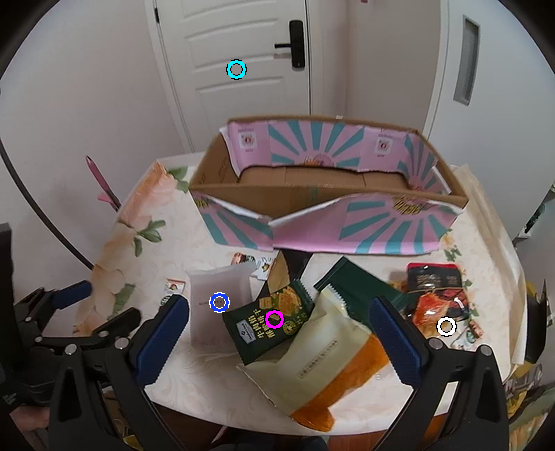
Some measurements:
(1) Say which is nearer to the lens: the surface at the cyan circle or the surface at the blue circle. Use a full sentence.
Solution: Out of the surface at the cyan circle and the surface at the blue circle, closest to the camera is the surface at the blue circle.
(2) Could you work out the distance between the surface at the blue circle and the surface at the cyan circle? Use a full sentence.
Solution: The 3D distance between the surface at the blue circle and the surface at the cyan circle comes to 111.7cm.
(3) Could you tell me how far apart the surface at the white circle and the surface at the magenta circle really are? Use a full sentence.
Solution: Going straight from the surface at the white circle to the surface at the magenta circle covers 18.8cm.
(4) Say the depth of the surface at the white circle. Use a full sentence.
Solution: From where the picture was taken, the surface at the white circle is about 16.1cm away.
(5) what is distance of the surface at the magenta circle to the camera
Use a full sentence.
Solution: In this image, the depth of the surface at the magenta circle is roughly 18.9cm.
